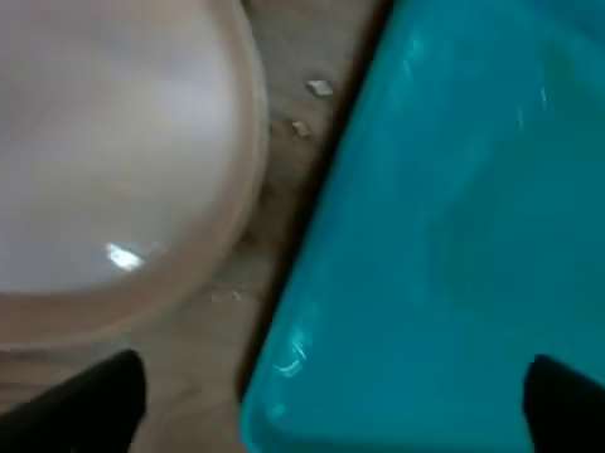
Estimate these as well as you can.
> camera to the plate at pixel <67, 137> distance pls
I'd estimate 17.0 cm.
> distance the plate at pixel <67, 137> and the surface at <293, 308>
Roughly 12.8 cm.
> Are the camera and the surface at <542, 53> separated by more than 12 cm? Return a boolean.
true
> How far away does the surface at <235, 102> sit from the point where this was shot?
Maybe 17.2 cm.
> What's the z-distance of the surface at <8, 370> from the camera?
I'd estimate 20.5 cm.
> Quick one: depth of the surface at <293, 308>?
Maybe 21.7 cm.
